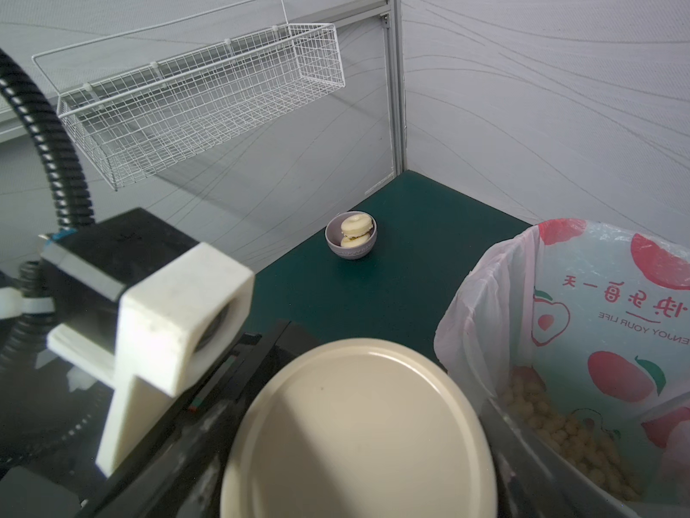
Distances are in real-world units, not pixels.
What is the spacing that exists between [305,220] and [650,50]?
0.693 meters

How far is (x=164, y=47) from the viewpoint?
1.524 feet

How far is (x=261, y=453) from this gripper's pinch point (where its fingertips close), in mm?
31

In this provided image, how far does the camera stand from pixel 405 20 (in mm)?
644

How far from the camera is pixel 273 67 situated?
0.560 meters

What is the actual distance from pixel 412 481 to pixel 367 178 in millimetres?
831

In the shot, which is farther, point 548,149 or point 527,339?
point 548,149

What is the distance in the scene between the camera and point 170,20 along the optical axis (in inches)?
17.81

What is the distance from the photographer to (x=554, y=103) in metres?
0.504

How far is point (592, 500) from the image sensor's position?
0.207 feet

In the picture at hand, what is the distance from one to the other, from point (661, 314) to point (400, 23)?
701mm

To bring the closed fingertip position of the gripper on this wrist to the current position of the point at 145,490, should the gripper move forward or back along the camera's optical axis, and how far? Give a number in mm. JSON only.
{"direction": "back", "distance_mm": 33}

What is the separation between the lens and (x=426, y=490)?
0.085 m

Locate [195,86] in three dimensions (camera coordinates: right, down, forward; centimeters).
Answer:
(-25.8, -27.9, 50.6)

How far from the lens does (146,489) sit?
6.4 centimetres

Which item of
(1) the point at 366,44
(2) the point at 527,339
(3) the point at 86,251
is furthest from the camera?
(1) the point at 366,44

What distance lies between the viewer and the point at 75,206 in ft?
0.328

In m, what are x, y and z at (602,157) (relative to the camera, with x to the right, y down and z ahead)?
(0.453, -0.167, 0.490)

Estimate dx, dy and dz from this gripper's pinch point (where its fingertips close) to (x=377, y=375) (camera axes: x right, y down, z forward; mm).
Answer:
(8, -11, 5)

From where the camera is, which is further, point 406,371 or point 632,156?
point 632,156

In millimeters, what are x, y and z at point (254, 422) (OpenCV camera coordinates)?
(-29, 49, 95)

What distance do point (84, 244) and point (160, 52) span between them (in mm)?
537

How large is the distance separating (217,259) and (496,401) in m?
0.101

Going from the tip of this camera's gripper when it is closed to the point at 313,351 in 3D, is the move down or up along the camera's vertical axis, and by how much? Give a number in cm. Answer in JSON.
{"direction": "up", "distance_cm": 1.8}

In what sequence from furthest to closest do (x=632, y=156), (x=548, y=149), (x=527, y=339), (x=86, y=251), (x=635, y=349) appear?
(x=548, y=149), (x=632, y=156), (x=527, y=339), (x=635, y=349), (x=86, y=251)

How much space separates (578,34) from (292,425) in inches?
24.78

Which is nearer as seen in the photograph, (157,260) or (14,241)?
(157,260)
